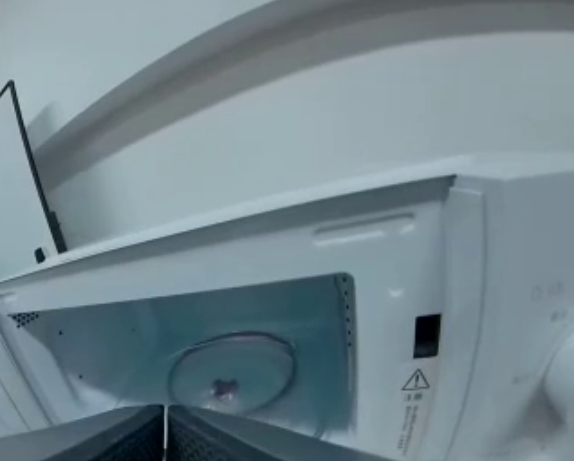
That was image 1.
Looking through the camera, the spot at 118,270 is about 5 in away.
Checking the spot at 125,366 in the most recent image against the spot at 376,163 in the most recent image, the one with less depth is the spot at 125,366 in the most recent image.
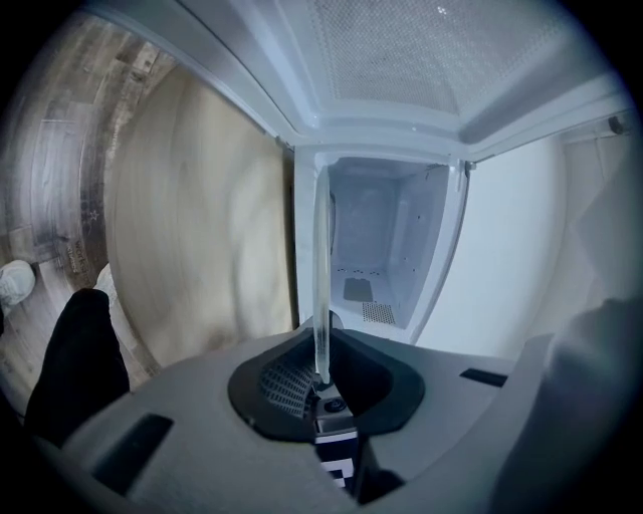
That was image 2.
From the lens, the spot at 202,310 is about 4 in away.
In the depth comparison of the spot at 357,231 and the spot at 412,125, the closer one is the spot at 412,125.
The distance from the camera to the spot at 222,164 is 4 in.
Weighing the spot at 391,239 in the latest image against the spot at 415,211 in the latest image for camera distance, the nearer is the spot at 415,211 in the latest image.
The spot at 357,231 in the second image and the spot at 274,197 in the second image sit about 12 in from each other.
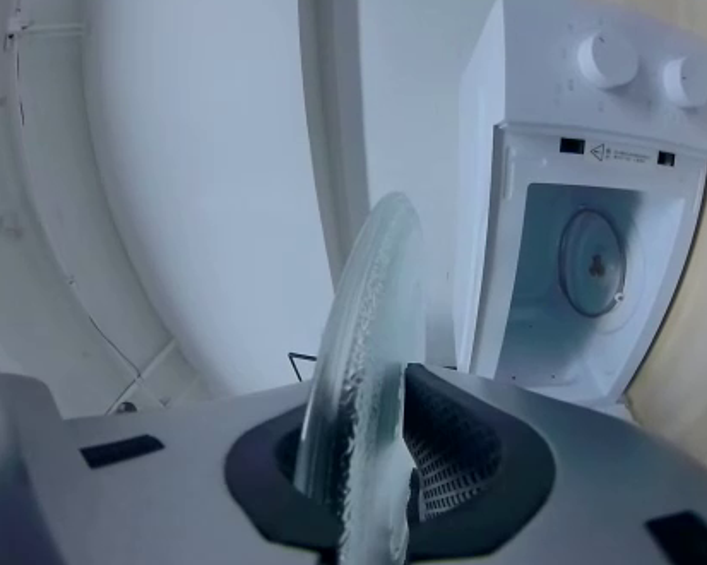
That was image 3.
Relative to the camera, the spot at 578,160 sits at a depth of 5 in.
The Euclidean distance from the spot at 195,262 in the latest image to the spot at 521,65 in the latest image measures 62 in.
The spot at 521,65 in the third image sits 4 in from the camera.
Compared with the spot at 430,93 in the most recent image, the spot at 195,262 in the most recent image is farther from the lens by 26 in.
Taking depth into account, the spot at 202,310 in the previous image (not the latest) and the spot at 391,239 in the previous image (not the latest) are 18 in apart.
